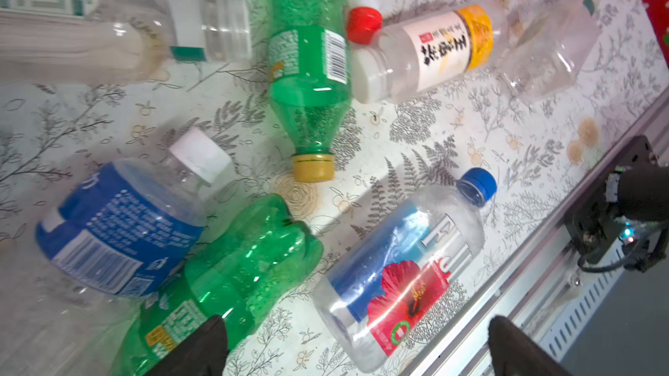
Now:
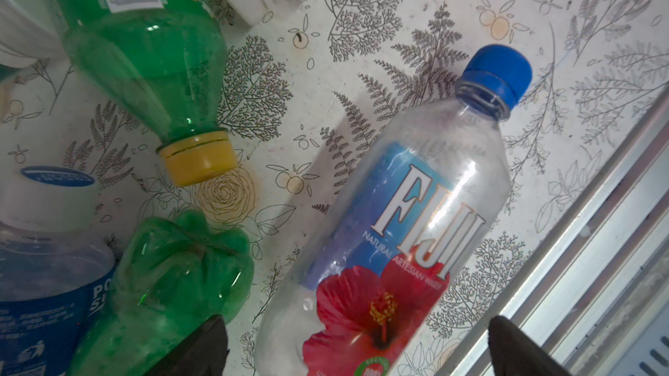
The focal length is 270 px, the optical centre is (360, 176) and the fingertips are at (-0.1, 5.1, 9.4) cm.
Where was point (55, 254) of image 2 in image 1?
[198, 197]
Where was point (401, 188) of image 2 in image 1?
[440, 224]
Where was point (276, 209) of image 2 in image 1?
[326, 219]
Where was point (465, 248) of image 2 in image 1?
[460, 268]
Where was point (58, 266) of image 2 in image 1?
[197, 206]
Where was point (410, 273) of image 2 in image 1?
[435, 272]
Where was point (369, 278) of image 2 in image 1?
[415, 269]
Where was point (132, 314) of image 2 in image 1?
[251, 260]
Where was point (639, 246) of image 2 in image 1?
[522, 310]
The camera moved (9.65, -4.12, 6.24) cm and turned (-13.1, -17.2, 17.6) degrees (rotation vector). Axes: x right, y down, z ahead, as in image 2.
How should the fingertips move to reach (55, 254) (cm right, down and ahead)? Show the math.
In image 1: (198, 197)
Lens distortion: small
With the camera's turn undone = (198, 197) rotated by (13.1, 17.2, -17.6) degrees = (297, 168)
Shift in x = 297 - 55 = 242 px
Pixels from centre = 297 - 360 = -63 px
Depth = (focal length * move right - pixels from centre * move ahead) / shift = (270 * 9.65 - (-63) * 6.24) / 242 = (2605.5 - (-393.12)) / 242 = 2998.62 / 242 = 12.4 cm
Right of the camera: about -14.1 cm
Down from the camera: about 3.3 cm
From the fingertips = (right, down, depth) - fingertips = (-14.1, 3.3, 12.4) - (-0.1, 5.1, 9.4) = (-14.0, -1.8, 3.0) cm
Would the fingertips close on that exact spot? no
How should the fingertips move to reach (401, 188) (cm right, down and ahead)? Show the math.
In image 1: (440, 224)
Lens distortion: small
With the camera's turn undone = (440, 224) rotated by (13.1, 17.2, -17.6) degrees = (542, 121)
Shift in x = 542 - 401 = 141 px
Pixels from centre = 542 - 360 = 182 px
Depth = (focal length * move right - pixels from centre * move ahead) / shift = (270 * 9.65 - 182 * 6.24) / 141 = (2605.5 - 1135.68) / 141 = 1469.82 / 141 = 10.4 cm
Right of the camera = (x - centre x) * depth / focal length = (401 - 360) * 10.4 / 270 = 1.6 cm
Down from the camera = (y - centre y) * depth / focal length = (188 - 176) * 10.4 / 270 = 0.5 cm
From the fingertips = (right, down, depth) - fingertips = (1.6, 0.5, 10.4) - (-0.1, 5.1, 9.4) = (1.7, -4.6, 1.0) cm
Would the fingertips close on that exact spot? no
